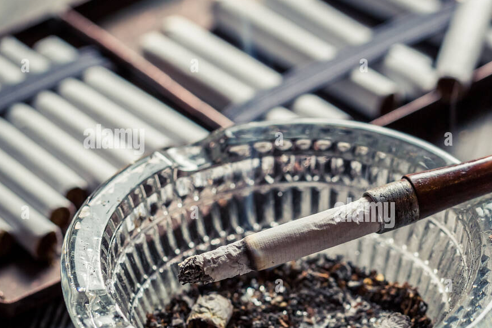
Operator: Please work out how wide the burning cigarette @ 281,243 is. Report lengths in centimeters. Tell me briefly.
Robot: The estimated width of the burning cigarette @ 281,243 is 0.9cm.
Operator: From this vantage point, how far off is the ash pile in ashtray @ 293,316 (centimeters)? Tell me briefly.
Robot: The camera is separated from the ash pile in ashtray @ 293,316 by 35.2cm.
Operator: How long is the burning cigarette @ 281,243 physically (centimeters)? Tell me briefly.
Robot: The overall length of the burning cigarette @ 281,243 works out to 5.0cm.
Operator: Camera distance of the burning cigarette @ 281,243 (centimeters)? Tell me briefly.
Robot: The burning cigarette @ 281,243 has a depth from the camera of 32.0cm.
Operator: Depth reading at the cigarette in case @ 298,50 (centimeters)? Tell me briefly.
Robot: From the viewpoint of this photo, the cigarette in case @ 298,50 is 45.6cm away.
